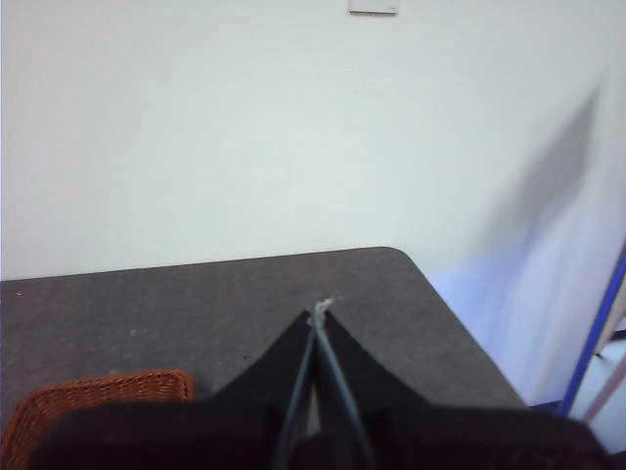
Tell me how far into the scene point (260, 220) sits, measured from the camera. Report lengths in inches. 34.3 in
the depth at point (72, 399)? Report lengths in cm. 52.7 cm
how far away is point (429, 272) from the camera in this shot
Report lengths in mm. 1045 mm
